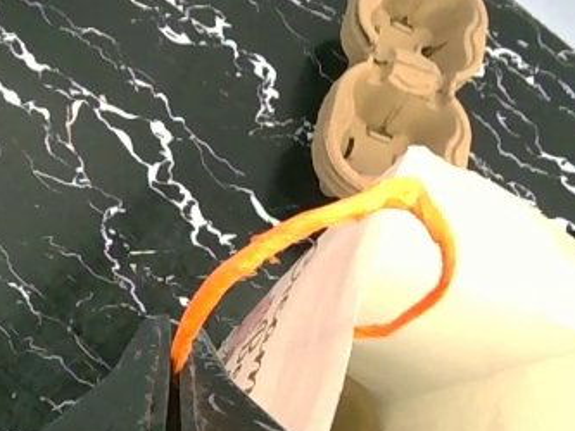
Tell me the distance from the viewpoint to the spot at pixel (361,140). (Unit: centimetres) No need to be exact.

Its depth is about 52 centimetres.

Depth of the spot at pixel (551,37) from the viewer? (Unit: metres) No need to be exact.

The spot at pixel (551,37) sits about 0.68 metres away.

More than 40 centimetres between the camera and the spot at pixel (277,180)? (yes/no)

yes

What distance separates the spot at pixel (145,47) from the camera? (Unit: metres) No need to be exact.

Depth: 0.52 metres.

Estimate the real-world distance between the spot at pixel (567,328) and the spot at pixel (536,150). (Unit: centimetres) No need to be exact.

Around 37 centimetres.

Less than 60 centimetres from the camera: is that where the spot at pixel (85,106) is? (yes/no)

yes

